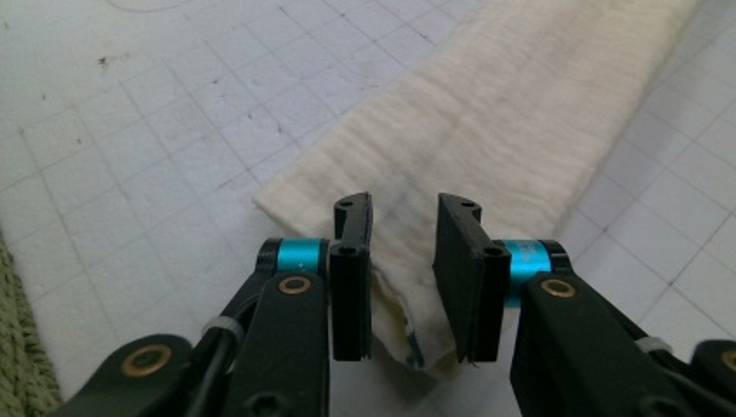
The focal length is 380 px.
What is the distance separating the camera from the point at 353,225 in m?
0.081

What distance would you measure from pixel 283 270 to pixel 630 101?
0.154 metres

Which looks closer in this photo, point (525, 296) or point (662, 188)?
point (525, 296)

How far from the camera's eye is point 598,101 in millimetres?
150

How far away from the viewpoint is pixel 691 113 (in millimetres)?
152

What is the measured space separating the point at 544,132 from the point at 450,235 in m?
0.074

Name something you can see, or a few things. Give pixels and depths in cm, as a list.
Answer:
- cloth (506, 113): 14.0 cm

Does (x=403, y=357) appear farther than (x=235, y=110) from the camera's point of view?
No

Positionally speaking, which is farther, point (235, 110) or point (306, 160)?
point (235, 110)

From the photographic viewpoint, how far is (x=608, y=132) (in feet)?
0.470

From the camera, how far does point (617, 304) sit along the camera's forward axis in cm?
11.5

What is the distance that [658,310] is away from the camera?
0.375 ft

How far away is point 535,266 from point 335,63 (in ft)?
0.405

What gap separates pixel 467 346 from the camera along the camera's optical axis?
0.253 ft

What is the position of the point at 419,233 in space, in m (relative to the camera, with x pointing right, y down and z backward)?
(0.014, 0.007, -0.105)

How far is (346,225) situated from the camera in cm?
8.1

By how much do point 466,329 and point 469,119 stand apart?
0.083 metres

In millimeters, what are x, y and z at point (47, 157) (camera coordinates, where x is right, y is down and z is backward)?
(-118, -19, -138)
